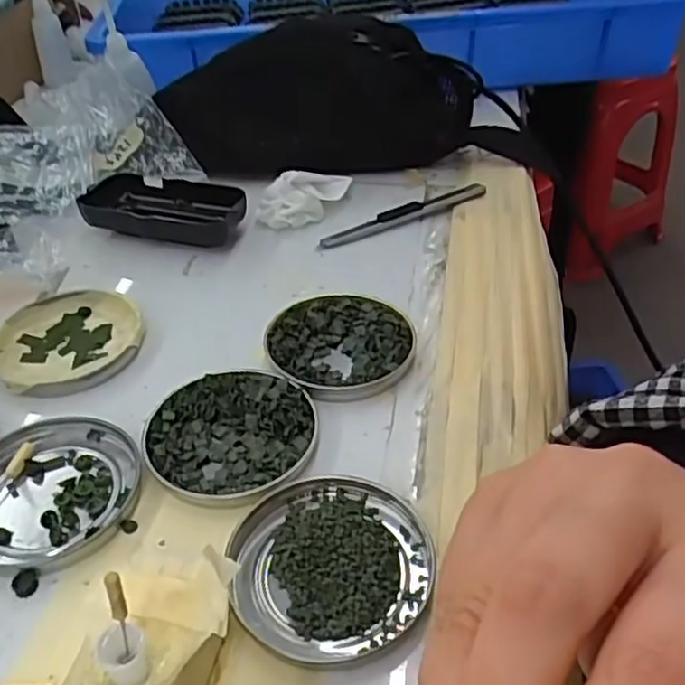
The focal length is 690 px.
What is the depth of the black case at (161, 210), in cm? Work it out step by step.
Endpoints: (77, 198), (242, 221)
Actual size ≈ 11.3 cm
Size in the image = √((242 - 77)² + (221 - 198)²) = 167 px
Depth = focal length · actual size / size in the image = 690 · 11.3 / 167 = 46.7 cm
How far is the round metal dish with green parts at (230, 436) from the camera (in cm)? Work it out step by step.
Endpoints: (142, 436), (317, 436)
Actual size ≈ 8.2 cm
Size in the image = 317 - 142 = 175 px
Depth = focal length · actual size / size in the image = 690 · 8.2 / 175 = 32.3 cm
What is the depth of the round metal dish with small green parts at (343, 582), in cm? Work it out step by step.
Endpoints: (225, 554), (434, 554)
Actual size ≈ 8.2 cm
Size in the image = 434 - 225 = 209 px
Depth = focal length · actual size / size in the image = 690 · 8.2 / 209 = 27.1 cm
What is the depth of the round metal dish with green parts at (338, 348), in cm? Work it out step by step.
Endpoints: (263, 345), (415, 345)
Actual size ≈ 8.2 cm
Size in the image = 415 - 263 = 152 px
Depth = focal length · actual size / size in the image = 690 · 8.2 / 152 = 37.2 cm
